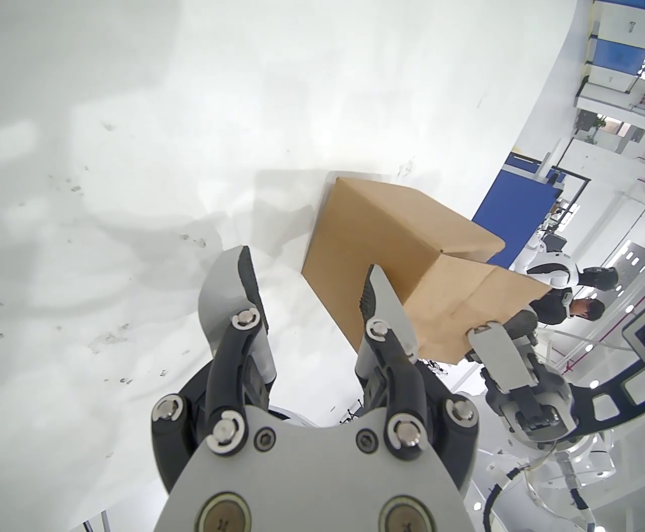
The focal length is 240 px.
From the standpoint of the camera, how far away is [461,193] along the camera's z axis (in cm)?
37.3

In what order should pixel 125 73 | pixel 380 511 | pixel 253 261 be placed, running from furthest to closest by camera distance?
1. pixel 253 261
2. pixel 125 73
3. pixel 380 511

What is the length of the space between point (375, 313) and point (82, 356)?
5.26 inches

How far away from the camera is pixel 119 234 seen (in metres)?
0.091

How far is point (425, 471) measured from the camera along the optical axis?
0.174 ft

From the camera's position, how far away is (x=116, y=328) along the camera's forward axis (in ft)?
0.361

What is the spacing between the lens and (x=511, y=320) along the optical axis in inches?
6.12

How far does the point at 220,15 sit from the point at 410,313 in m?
0.149

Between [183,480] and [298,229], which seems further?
[298,229]

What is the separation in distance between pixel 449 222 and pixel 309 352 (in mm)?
217

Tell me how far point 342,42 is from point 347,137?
47 mm

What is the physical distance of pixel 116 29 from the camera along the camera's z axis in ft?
0.197

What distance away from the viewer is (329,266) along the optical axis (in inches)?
6.48

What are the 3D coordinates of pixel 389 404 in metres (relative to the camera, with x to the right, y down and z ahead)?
(0.021, 0.035, 0.064)

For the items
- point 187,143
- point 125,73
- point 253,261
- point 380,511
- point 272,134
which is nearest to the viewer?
point 380,511

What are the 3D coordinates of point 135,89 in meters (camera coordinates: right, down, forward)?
(-0.056, -0.058, 0.071)

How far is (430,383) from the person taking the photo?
81 millimetres

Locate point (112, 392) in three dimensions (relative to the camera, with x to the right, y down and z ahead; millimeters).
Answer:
(-112, 66, 126)

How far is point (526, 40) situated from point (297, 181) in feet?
1.163

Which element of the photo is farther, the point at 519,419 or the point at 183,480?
the point at 519,419

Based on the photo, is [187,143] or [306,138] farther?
[306,138]

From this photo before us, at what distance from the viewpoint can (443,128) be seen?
0.226m
